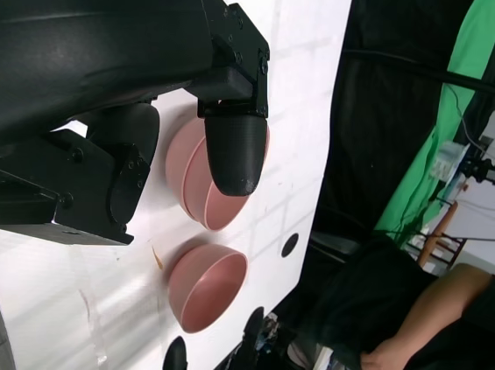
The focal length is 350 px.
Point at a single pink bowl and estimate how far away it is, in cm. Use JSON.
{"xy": [208, 288], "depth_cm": 49.8}
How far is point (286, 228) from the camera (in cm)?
67.8
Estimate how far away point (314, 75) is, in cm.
51.5
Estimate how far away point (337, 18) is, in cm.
49.7
